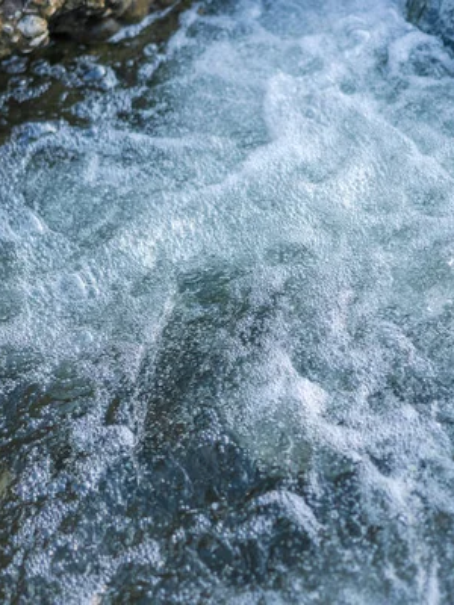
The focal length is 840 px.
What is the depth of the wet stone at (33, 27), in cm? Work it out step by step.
Endpoints: (16, 26), (47, 26)
True size ≈ 15.1 cm
Apparent size = 47 - 16 = 31 px
Depth = focal length * true size / apparent size = 840 * 15.1 / 31 = 409.2 cm
